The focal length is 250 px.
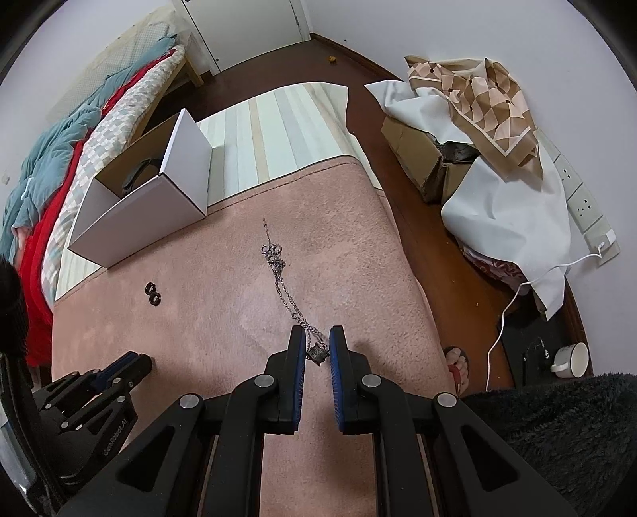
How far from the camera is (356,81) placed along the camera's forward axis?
1.00 meters

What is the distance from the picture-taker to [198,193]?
21.0cm

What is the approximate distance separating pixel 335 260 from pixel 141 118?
3.160ft

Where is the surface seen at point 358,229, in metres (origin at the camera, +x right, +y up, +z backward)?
(0.031, 0.030, -0.180)

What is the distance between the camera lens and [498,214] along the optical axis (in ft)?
1.43

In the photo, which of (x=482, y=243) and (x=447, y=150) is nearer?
(x=482, y=243)

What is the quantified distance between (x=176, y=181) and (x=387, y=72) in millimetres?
1242

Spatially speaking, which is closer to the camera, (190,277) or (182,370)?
(182,370)

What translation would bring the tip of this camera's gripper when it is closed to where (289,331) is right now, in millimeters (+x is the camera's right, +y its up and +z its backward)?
(-19, -5, -33)

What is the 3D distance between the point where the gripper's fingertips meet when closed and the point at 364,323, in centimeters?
3.9

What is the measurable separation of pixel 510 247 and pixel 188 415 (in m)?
0.55

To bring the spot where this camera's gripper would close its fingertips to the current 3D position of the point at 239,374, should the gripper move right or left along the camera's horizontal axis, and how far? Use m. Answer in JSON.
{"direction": "left", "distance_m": 0.056}

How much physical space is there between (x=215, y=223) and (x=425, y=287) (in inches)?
20.75

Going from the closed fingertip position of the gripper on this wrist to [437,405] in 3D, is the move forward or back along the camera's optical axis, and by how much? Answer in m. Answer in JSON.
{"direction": "back", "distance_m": 0.071}

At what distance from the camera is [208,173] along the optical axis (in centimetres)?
24.3

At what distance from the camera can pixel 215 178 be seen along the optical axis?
23.7 centimetres

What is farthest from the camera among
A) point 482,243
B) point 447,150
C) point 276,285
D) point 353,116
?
point 353,116

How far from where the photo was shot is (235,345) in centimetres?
16.6

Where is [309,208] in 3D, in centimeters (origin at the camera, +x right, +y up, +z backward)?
(-0.5, 5.0, -19.6)

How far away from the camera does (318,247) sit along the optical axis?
18.1 centimetres

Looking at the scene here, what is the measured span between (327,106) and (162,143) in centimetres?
21.2

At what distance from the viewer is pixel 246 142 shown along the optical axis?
0.25 meters

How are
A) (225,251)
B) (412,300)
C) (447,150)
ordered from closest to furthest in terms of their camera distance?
(412,300), (225,251), (447,150)

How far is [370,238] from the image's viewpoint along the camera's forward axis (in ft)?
0.57

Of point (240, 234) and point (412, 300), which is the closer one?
point (412, 300)

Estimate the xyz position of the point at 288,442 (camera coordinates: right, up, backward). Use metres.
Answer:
(-0.019, -0.115, -0.134)

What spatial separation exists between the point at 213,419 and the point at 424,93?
2.604 feet
